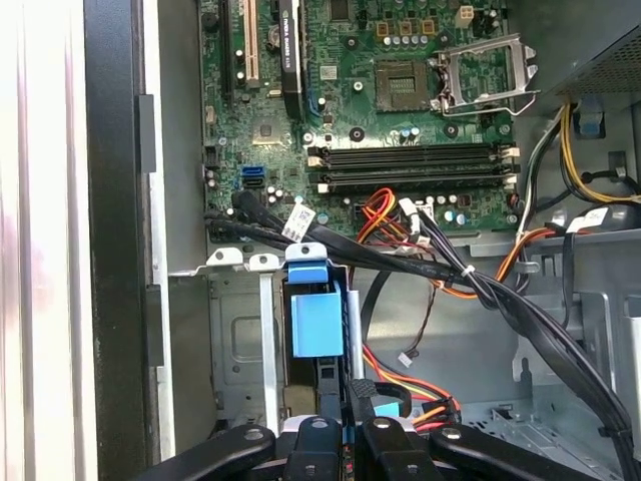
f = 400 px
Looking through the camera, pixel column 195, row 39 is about 314 mm away.
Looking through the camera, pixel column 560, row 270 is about 259 mm away.
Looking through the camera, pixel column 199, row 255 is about 289 mm away.
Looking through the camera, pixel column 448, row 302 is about 328 mm away.
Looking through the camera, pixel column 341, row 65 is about 318 mm away.
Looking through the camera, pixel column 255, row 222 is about 262 mm away.
